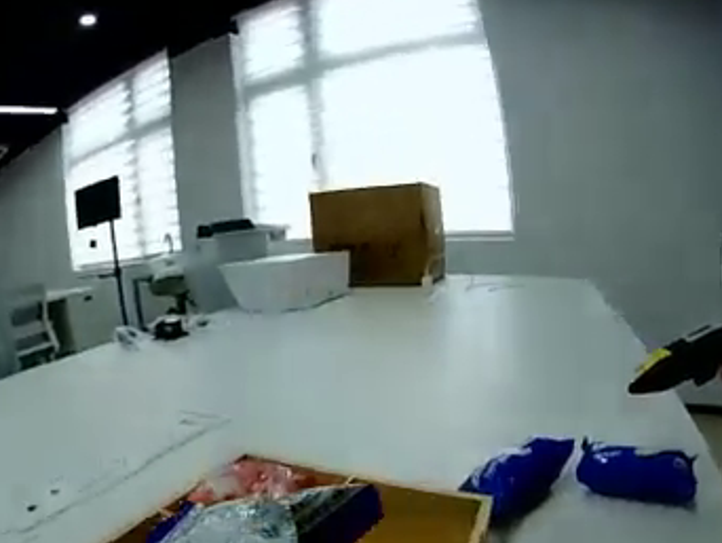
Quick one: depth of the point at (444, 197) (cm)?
254.0
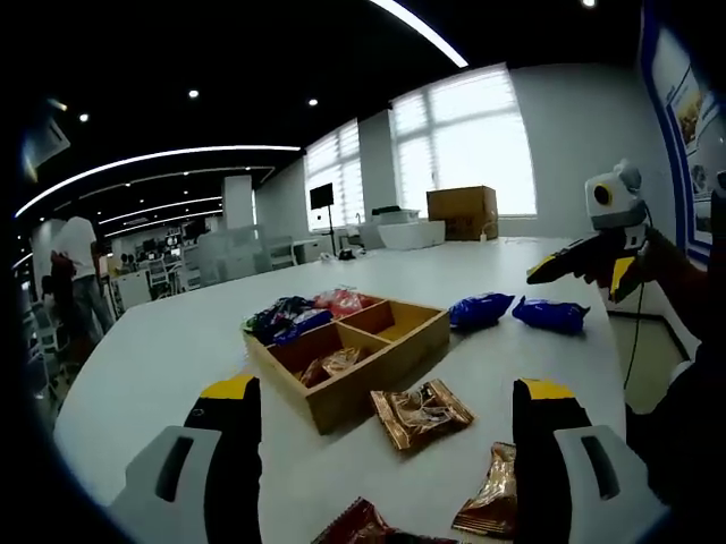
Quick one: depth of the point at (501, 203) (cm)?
218.5
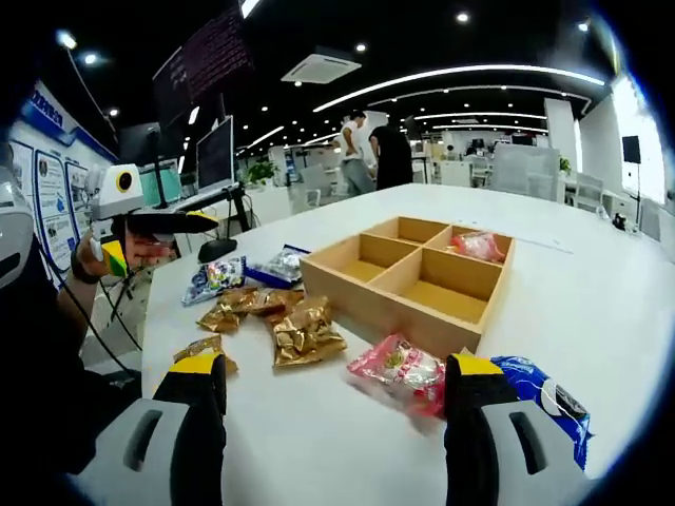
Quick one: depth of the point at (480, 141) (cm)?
419.1
